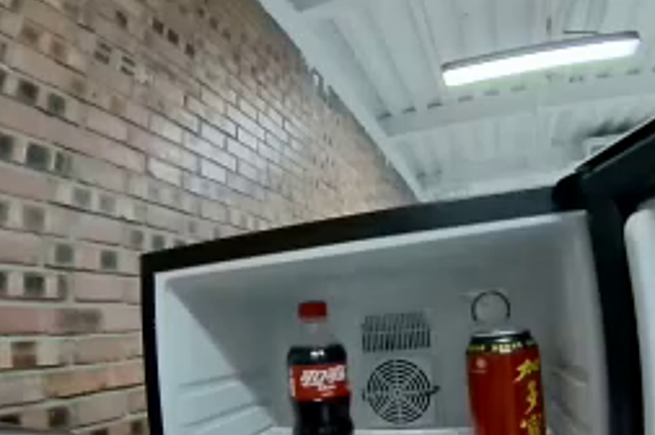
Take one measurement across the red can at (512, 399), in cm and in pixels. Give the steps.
Actual span ≈ 6.3 cm
Endpoints: (468, 404), (543, 397)
Span in pixels = sqrt((543 - 468)^2 + (404 - 397)^2) = 75 px
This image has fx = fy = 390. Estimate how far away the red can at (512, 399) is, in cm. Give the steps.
Depth = focal length * actual span / span in pixels = 390 * 6.3 / 75 = 32.8 cm
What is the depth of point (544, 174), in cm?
359.9
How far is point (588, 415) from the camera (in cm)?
24.4
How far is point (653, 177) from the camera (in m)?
0.160
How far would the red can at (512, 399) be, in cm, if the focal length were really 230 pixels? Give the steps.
Depth = focal length * actual span / span in pixels = 230 * 6.3 / 75 = 19.3 cm
